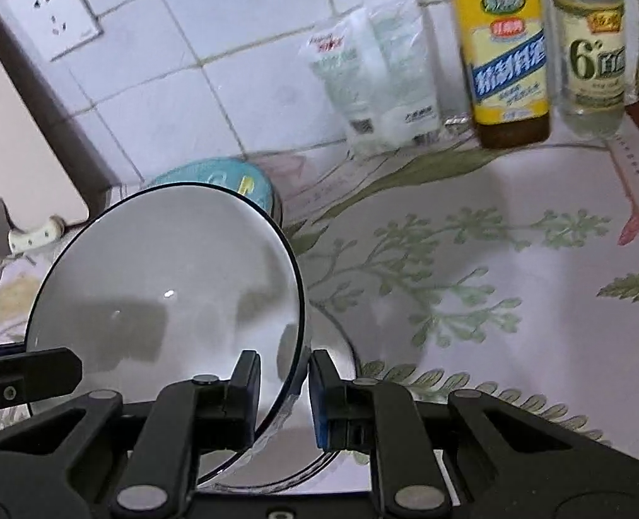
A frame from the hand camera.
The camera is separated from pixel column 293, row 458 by 28.0 centimeters.
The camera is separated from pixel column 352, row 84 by 40.0 centimeters.
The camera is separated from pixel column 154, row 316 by 17.1 centimeters.
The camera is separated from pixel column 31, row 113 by 49.0 centimeters.
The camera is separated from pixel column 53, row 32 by 40.1 centimeters.
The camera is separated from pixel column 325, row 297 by 36.7 centimeters.
